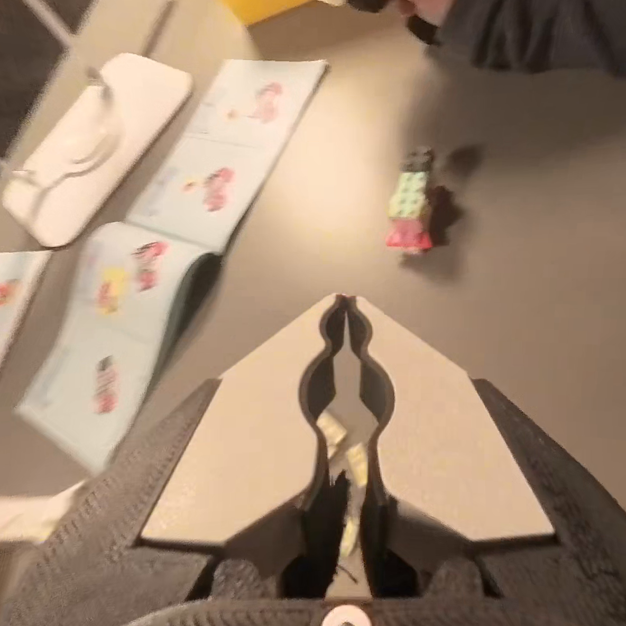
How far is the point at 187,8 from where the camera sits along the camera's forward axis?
0.54 metres

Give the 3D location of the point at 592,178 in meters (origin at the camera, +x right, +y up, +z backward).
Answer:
(0.172, 0.080, -0.251)

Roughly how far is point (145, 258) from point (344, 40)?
260 mm

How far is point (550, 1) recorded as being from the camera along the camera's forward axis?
0.26 meters

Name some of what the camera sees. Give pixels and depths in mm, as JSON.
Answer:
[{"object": "grey table", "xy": [587, 331], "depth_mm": 219}]

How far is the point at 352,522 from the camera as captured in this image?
9.12 inches

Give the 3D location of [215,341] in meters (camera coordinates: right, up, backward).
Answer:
(-0.071, -0.025, -0.329)

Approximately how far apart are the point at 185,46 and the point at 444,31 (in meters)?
0.33

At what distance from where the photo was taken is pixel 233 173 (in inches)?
15.45

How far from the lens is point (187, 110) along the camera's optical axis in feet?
1.52

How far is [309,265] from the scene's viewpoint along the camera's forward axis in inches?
12.59

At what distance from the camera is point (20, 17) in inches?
100.98

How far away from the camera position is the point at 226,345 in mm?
324
